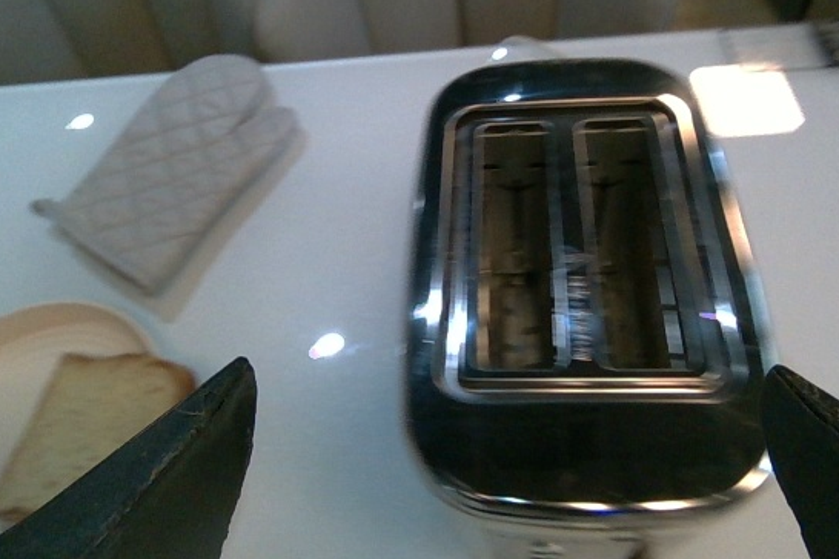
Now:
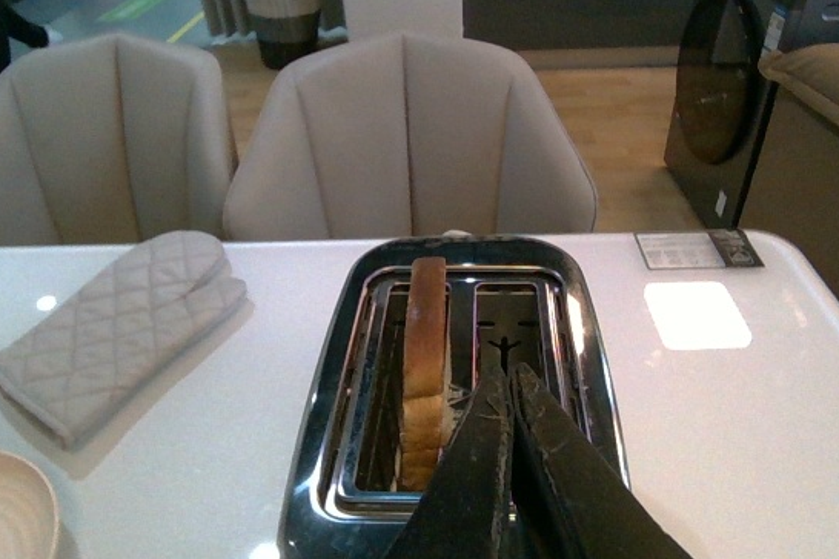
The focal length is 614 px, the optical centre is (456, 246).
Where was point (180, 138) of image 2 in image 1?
out of view
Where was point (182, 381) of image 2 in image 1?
[248, 221]
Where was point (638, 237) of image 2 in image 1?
[725, 34]
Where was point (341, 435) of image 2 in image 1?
[451, 305]
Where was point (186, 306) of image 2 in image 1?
[238, 142]
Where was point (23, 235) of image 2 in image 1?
[48, 65]
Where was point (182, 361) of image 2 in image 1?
[244, 200]
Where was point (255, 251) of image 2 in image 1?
[298, 72]
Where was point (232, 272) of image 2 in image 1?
[279, 100]
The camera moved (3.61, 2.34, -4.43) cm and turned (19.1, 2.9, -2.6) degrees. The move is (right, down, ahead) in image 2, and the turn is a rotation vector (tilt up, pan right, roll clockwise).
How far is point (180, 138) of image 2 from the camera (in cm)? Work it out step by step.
In image 1: out of view, so can't triangulate
Depth ≈ 87.6 cm
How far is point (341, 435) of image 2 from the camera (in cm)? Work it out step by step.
In image 1: (451, 305)
Lens distortion: small
Corrected for the turn = (451, 305) rotated by (-19.1, -2.9, 2.6) degrees = (410, 526)
Disparity in y = 526 − 435 = 91 px
Pixels from centre = 526 − 246 = 280 px
Depth = (focal length × move down − pixels from centre × move ahead) ÷ disparity = (614 × 2.34 − 280 × (-4.43)) ÷ 91 = (1436.76 − (-1240.4)) ÷ 91 = 2677.16 ÷ 91 = 29.4 cm
